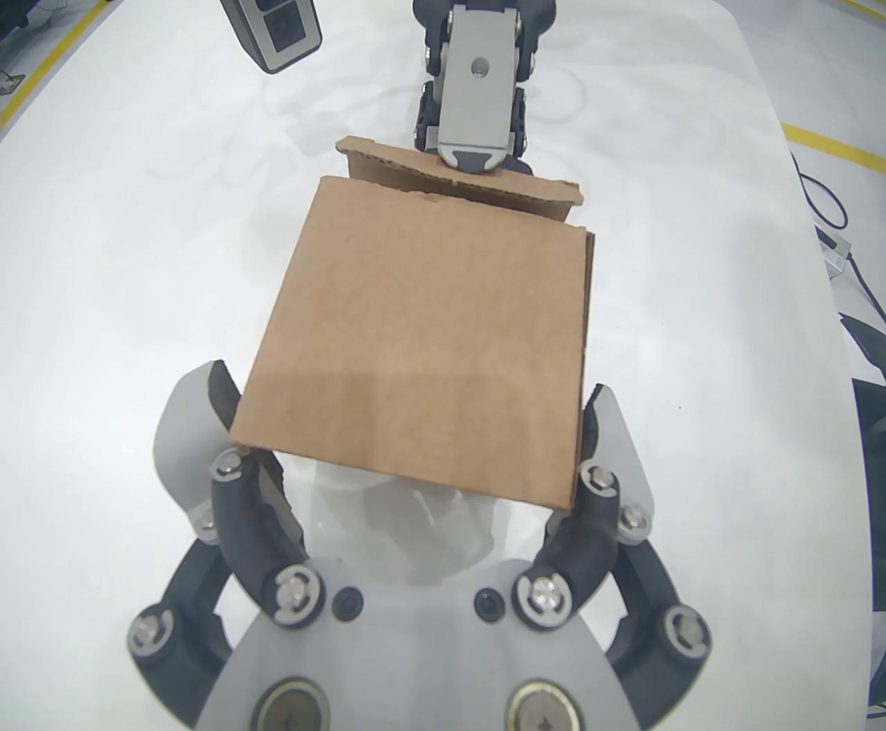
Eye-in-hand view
1. From this vantage point, how far off is the cardboard?
About 85 millimeters from the camera.
2. Does a 40 millimeters opening suffice to grasp the cardboard across its width?
nope
